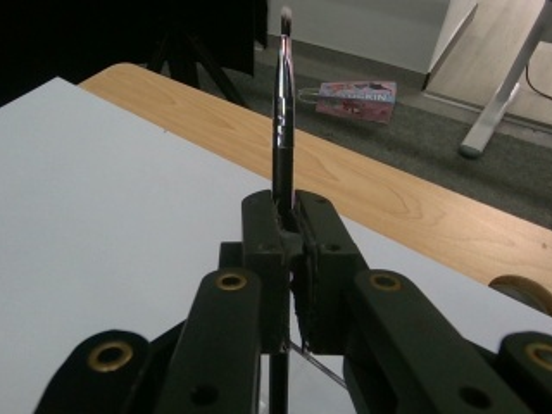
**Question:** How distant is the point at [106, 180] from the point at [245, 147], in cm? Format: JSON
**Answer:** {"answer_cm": 14.6}

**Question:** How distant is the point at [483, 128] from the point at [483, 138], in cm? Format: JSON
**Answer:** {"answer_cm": 6.1}

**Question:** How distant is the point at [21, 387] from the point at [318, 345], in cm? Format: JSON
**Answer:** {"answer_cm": 23.6}

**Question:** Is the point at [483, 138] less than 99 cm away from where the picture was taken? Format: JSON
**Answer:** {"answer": false}

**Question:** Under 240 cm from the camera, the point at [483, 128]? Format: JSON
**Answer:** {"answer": true}

